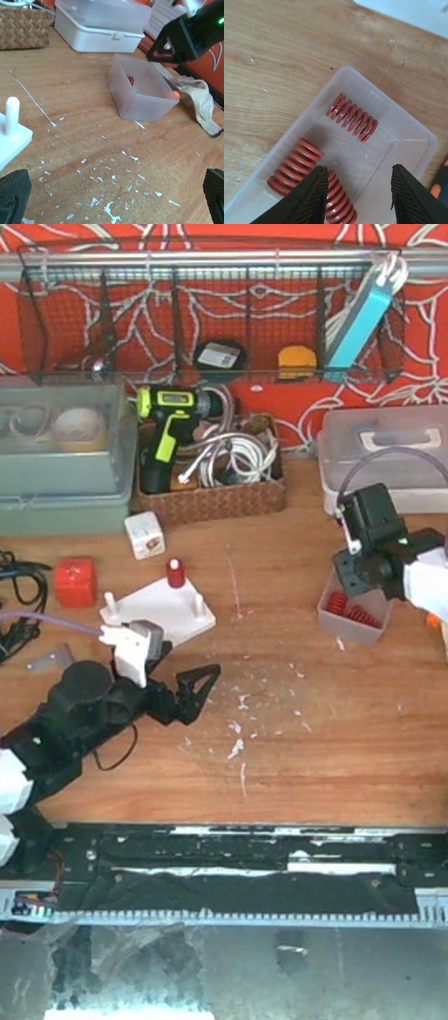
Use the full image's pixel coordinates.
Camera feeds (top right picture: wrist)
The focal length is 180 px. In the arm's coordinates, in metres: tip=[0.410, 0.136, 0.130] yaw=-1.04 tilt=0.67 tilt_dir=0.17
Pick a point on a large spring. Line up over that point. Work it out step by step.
Large spring: at (340, 204)
Spot straight below the gripper: (334, 155)
Offset right in the image ~ 0.003 m
Offset up in the image ~ -0.044 m
Image right, in the arm's axes = (cos(yaw), sin(yaw)) = (cos(-1.04), sin(-1.04)) = (0.506, -0.862)
Image up, in the arm's axes = (-sin(yaw), cos(yaw)) = (0.862, 0.506)
Move = offset right * image right + offset up * image up = 0.003 * (0.506, -0.862) + (-0.044) * (0.862, 0.506) = (-0.036, -0.025) m
Goal = tip + move = (0.410, 0.136) + (-0.036, -0.025) = (0.374, 0.111) m
Length of the move = sqrt((-0.036)**2 + (-0.025)**2) = 0.044 m
Lined up before the move (within 0.02 m)? 0.044 >= 0.02, so no
